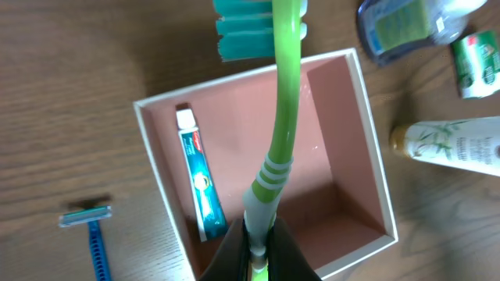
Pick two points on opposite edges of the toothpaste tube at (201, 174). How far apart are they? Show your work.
True span ≈ 14.1 cm
Edge pixels: (188, 109), (214, 236)
Span in the image = sqrt((214 - 188)^2 + (236 - 109)^2) = 130 px
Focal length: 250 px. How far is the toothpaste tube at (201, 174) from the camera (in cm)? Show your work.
Depth = focal length * true span / span in the image = 250 * 14.1 / 130 = 27.1 cm
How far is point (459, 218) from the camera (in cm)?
39.0
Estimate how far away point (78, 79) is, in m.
0.249
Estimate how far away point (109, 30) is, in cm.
25.4
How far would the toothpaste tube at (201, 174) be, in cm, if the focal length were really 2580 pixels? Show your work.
Depth = focal length * true span / span in the image = 2580 * 14.1 / 130 = 279.8 cm
